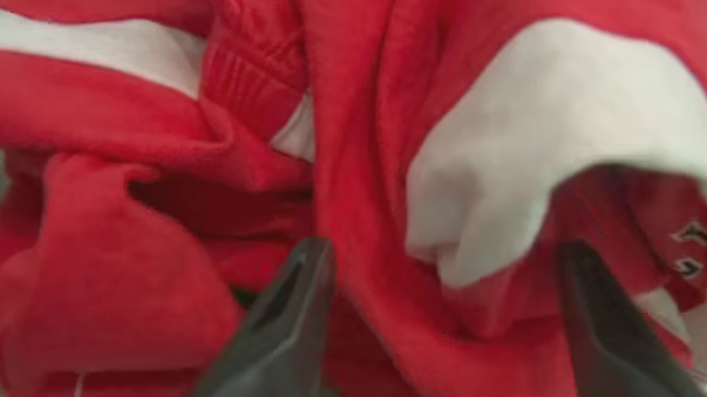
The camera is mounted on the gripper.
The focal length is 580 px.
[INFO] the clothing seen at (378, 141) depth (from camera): 110 millimeters
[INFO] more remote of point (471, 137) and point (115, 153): point (115, 153)
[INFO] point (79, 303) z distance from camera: 99 millimeters
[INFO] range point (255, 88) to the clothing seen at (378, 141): 29 millimeters
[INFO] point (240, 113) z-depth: 123 millimeters
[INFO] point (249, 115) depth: 123 millimeters
